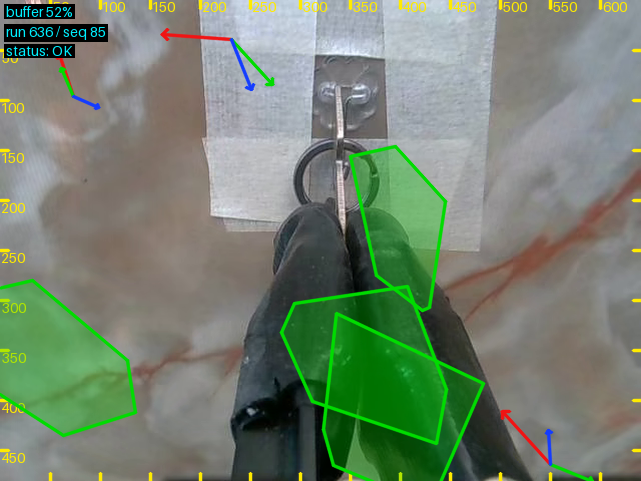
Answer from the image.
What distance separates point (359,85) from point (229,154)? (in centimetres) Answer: Around 5.0 centimeters
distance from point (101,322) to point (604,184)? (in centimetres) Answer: Around 21.2 centimeters
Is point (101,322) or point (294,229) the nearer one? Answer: Point (294,229)
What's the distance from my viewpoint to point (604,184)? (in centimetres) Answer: Around 15.2 centimeters
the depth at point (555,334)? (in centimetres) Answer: Around 18.4 centimeters
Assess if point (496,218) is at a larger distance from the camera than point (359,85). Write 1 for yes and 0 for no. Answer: 1
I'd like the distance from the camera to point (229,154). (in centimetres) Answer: Around 14.0 centimeters
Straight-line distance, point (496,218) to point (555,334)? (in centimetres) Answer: Around 7.3 centimeters
